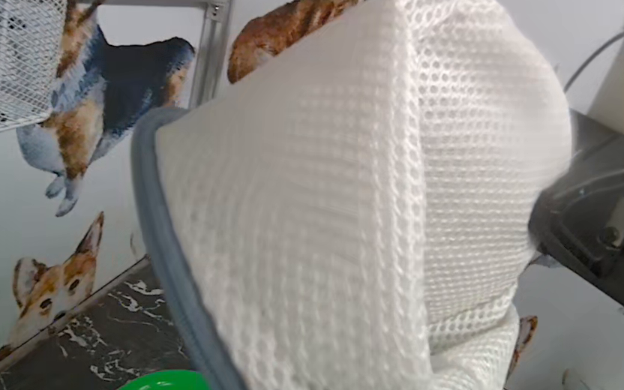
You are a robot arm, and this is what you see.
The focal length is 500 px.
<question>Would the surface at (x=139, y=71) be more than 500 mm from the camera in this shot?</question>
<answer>Yes</answer>
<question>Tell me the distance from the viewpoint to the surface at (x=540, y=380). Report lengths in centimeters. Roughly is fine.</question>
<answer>Roughly 83 cm from the viewpoint.</answer>
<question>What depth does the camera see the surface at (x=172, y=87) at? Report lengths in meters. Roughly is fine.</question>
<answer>It's roughly 0.79 m from the lens.</answer>
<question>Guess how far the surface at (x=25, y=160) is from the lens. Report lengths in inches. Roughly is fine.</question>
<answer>Roughly 23 in.</answer>
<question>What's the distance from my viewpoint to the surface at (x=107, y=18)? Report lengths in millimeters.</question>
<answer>Roughly 617 mm.</answer>
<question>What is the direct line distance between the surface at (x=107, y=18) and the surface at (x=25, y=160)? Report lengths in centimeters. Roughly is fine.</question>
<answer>Roughly 18 cm.</answer>
